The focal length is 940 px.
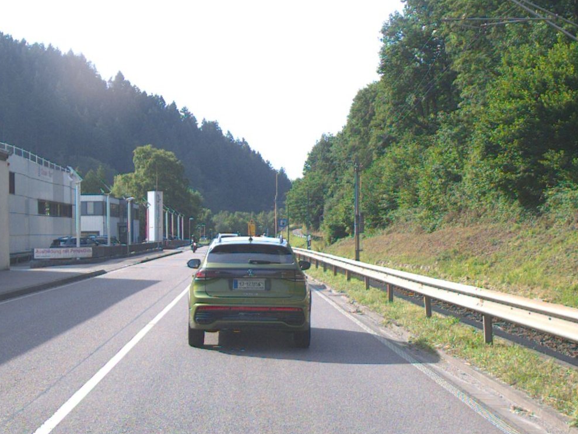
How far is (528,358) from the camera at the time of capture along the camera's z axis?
415 inches

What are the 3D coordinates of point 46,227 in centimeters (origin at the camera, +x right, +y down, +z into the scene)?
(-1975, 83, 7619)

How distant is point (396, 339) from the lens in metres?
14.7

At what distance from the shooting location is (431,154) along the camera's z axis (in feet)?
242

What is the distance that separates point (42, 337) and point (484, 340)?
641 cm

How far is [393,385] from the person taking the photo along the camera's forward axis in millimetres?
9894

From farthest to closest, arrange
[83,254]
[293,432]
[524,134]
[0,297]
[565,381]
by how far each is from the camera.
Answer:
[83,254] > [524,134] > [0,297] > [565,381] > [293,432]

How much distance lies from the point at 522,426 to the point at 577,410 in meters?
0.53

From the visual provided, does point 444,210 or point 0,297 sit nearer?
point 0,297

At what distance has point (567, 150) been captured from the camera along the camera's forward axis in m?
48.1

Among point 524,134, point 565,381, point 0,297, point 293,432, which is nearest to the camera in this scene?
point 293,432

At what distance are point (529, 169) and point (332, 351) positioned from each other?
1367 inches

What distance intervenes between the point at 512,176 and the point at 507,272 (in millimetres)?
7843

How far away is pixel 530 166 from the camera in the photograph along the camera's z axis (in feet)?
149

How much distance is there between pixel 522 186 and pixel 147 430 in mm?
41302

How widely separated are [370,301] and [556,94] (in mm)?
26837

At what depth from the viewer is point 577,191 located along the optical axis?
138 ft

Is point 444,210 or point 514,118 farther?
point 444,210

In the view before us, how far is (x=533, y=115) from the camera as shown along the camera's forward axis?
4477 cm

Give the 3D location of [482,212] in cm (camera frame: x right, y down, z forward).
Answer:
(1147, -22, 5644)

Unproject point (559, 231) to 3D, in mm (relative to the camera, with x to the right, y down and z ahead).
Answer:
(11725, 580, 41289)

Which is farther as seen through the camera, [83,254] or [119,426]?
[83,254]

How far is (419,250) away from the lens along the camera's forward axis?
59690mm
